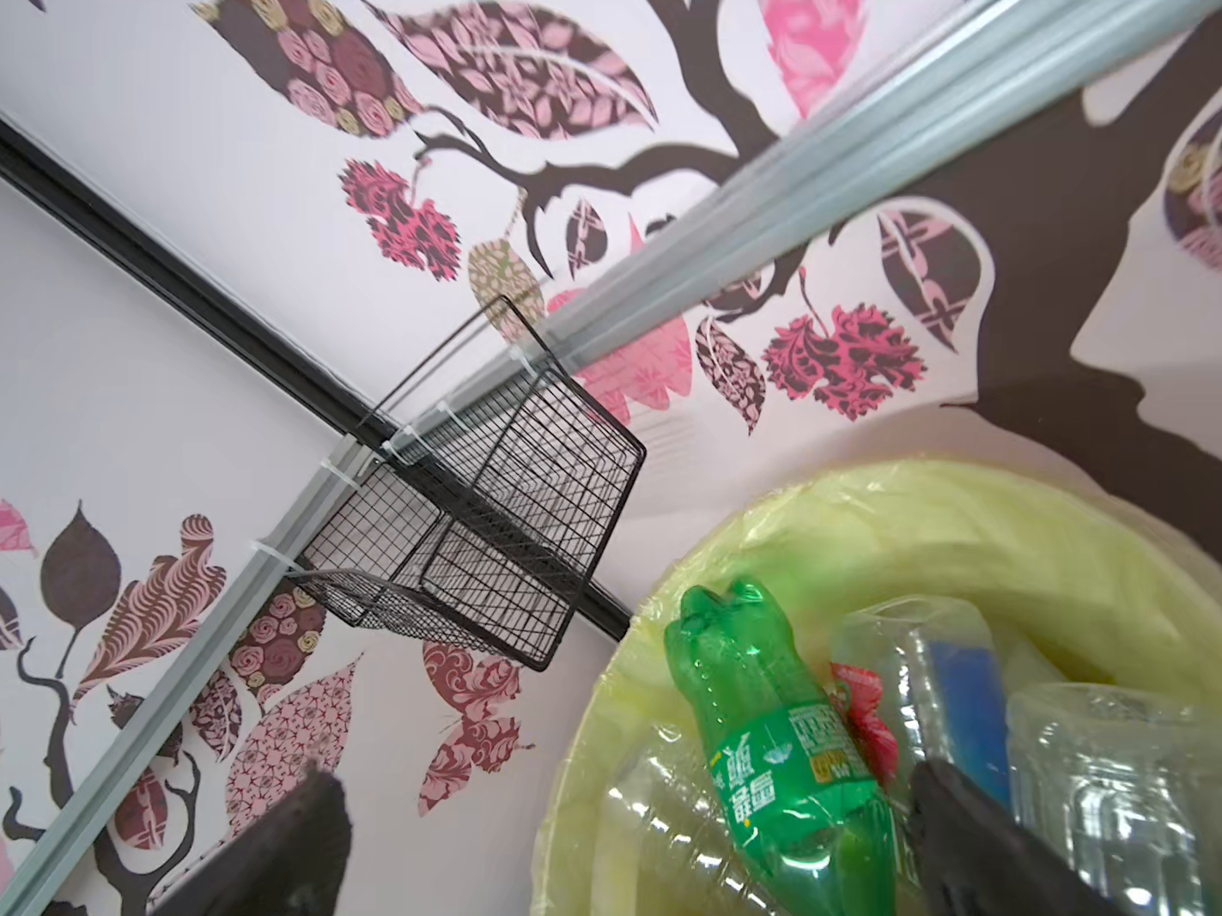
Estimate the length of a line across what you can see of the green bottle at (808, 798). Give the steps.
Actual size ≈ 5.9 cm
Edge pixels: (734, 840), (866, 767)
Size in the image = √((866 − 734)² + (840 − 767)²) = 151 px
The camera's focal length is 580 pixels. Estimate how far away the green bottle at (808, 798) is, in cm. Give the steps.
Distance from the camera = focal length × actual size / size in the image = 580 × 5.9 / 151 = 22.7 cm
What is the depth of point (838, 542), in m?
0.302
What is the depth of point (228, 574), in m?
0.551
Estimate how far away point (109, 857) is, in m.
0.479
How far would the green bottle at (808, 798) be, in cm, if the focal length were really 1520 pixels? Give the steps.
Distance from the camera = focal length × actual size / size in the image = 1520 × 5.9 / 151 = 59.4 cm
